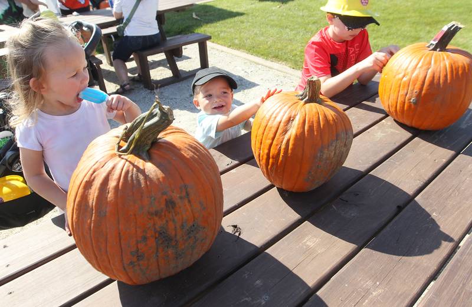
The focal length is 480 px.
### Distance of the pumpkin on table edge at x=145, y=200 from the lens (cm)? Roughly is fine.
100cm

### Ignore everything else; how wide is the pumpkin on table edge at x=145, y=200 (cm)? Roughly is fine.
33cm

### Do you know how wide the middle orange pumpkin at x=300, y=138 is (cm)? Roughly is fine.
27cm

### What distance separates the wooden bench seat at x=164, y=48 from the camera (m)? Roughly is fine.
3.58m

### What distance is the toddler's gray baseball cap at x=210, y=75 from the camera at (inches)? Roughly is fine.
64in

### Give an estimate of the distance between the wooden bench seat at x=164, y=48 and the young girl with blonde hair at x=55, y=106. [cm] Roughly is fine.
225cm

